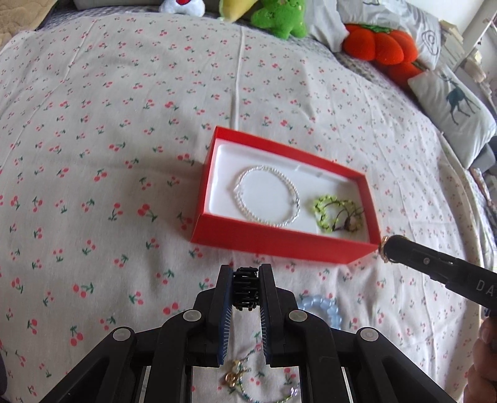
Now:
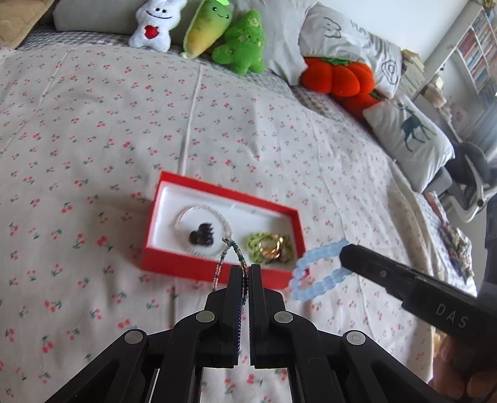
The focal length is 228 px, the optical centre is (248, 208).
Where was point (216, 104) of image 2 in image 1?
[263, 64]
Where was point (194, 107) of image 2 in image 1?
[241, 67]
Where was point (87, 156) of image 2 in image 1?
[123, 119]
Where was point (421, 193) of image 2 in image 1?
[467, 169]
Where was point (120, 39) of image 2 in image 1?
[149, 9]
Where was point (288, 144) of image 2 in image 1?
[341, 108]
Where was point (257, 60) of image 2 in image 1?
[299, 24]
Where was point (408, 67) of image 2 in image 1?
[448, 38]
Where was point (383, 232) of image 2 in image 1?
[437, 206]
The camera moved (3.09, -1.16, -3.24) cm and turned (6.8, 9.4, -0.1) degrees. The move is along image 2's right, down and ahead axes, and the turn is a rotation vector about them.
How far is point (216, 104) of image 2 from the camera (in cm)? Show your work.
Match in image 1: (263, 64)
Lens distortion: too large to triangulate
Depth ≈ 41.1 cm
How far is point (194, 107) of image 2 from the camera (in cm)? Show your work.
Match in image 1: (241, 67)
Lens distortion: too large to triangulate
Depth ≈ 38.9 cm
